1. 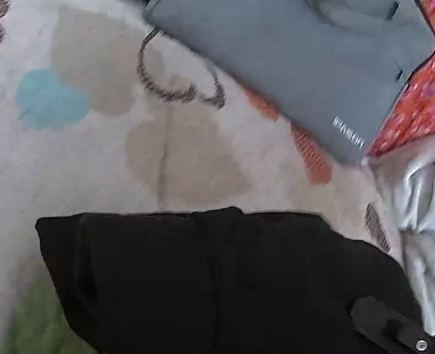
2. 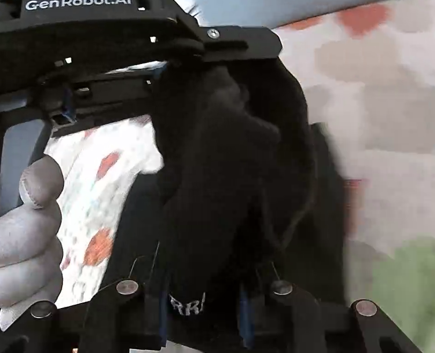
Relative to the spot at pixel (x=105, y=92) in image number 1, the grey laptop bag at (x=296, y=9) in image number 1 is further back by 13.3 centimetres.
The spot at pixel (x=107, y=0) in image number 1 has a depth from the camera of 31.3 centimetres.
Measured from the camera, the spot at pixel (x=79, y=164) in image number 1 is 19.9 centimetres away.
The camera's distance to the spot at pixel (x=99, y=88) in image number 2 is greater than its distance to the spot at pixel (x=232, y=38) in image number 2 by 2.0 centimetres.
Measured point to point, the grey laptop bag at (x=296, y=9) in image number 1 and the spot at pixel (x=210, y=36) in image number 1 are 10.9 centimetres apart.
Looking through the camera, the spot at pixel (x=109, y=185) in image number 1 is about 20.4 centimetres away.
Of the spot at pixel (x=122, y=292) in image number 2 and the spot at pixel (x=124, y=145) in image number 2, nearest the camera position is the spot at pixel (x=122, y=292) in image number 2.
